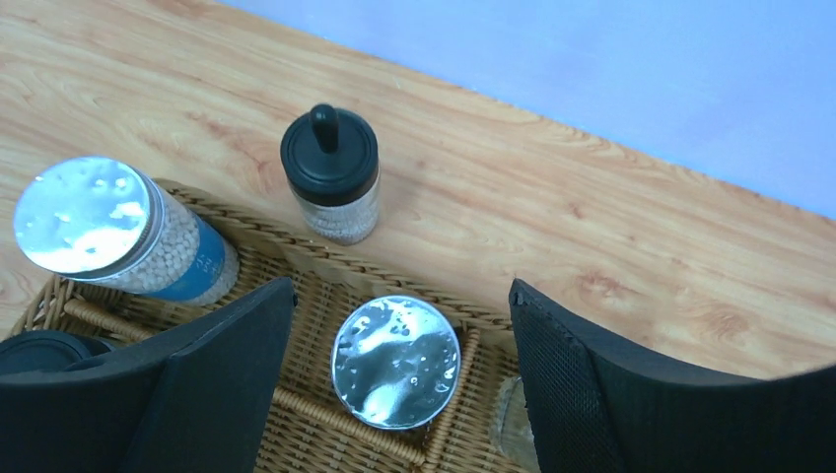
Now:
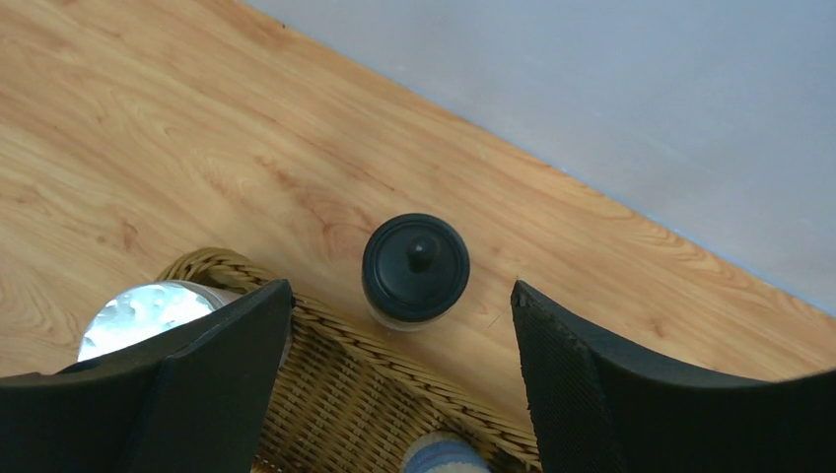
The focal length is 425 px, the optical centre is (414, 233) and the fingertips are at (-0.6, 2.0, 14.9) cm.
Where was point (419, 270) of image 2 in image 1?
[332, 149]
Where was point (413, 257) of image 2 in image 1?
[317, 127]
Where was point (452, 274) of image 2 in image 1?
[363, 150]
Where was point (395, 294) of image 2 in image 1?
[317, 176]
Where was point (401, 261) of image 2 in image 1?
[313, 145]
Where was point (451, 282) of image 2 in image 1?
[362, 154]
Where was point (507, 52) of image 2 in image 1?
out of view
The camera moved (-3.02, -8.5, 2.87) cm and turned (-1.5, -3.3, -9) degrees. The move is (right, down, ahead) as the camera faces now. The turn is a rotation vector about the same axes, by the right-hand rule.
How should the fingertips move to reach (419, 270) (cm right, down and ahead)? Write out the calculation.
Match in image 1: (332, 149)
Lens distortion: small
Without the rotation = (332, 149) rotated by (1.5, 3.3, 9) degrees = (372, 128)
Shift in y = 128 - 270 = -142 px
Pixels from centre = 128 - 233 = -105 px
Depth = (focal length * move down - pixels from centre * move ahead) / shift = (425 * (-8.5) - (-105) * 2.87) / (-142) = (-3612.5 - (-301.35)) / (-142) = -3311.15 / (-142) = 23.3 cm
Right of the camera = (x - centre x) * depth / focal length = (419 - 414) * 23.3 / 425 = 0.3 cm
Down from the camera = (y - centre y) * depth / focal length = (270 - 233) * 23.3 / 425 = 2.0 cm
Offset = (right, down, depth) - fingertips = (0.3, 2.0, 23.3) - (-0.6, 2.0, 14.9) = (0.9, 0.0, 8.4) cm
Between the fingers? no
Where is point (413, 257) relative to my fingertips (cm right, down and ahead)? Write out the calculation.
Match in image 1: (317, 127)
Lens distortion: small
Without the rotation = (317, 127) rotated by (1.5, 3.3, 9) degrees = (360, 104)
Shift in y = 104 - 257 = -153 px
Pixels from centre = 104 - 233 = -129 px
Depth = (focal length * move down - pixels from centre * move ahead) / shift = (425 * (-8.5) - (-129) * 2.87) / (-153) = (-3612.5 - (-370.23)) / (-153) = -3242.27 / (-153) = 21.2 cm
Right of the camera = (x - centre x) * depth / focal length = (413 - 414) * 21.2 / 425 = 0.0 cm
Down from the camera = (y - centre y) * depth / focal length = (257 - 233) * 21.2 / 425 = 1.2 cm
Offset = (right, down, depth) - fingertips = (0.0, 1.2, 21.2) - (-0.6, 2.0, 14.9) = (0.6, -0.8, 6.3) cm
Between the fingers? no
